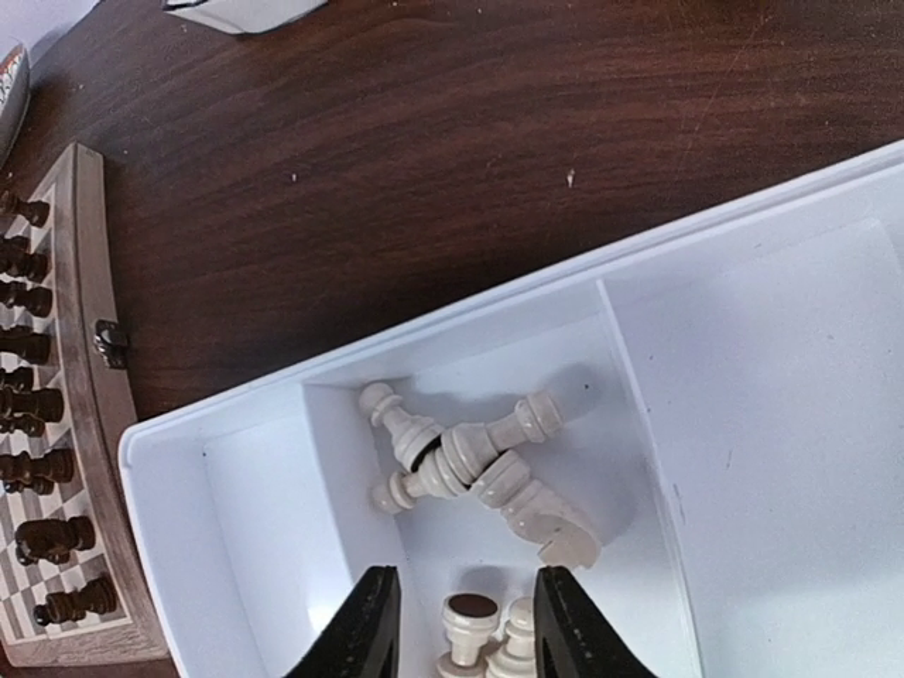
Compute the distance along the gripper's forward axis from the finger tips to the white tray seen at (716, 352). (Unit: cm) 4.6
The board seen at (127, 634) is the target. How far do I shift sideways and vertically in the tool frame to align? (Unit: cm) left 14.9; down 9.5
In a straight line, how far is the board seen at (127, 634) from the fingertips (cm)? 17.8
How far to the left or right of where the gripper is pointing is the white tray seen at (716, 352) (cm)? right 7.0
